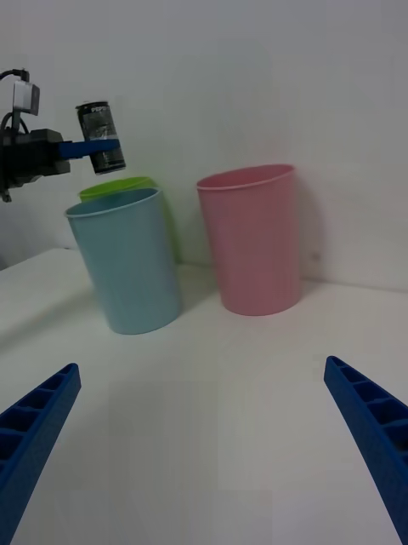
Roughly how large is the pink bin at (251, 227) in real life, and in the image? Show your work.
Real span ≈ 24.9 cm
Edge pixels: (244, 169), (266, 314)
Apparent span = √((266 − 244)² + (314 − 169)²) = 147 px
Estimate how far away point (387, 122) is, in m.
0.421
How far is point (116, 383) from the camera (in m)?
0.475
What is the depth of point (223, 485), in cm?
31.8
